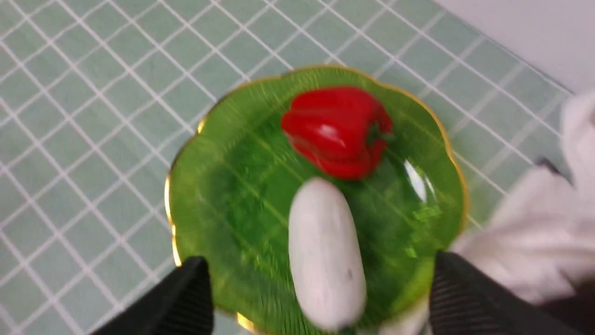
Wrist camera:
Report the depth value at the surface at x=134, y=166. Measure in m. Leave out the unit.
0.416

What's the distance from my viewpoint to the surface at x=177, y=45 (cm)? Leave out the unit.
45.3

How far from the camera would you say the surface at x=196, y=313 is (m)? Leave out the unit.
0.103

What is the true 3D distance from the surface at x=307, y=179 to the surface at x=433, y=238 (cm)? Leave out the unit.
12.4

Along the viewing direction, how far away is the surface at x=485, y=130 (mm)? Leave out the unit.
400

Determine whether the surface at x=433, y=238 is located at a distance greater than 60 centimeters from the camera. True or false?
false

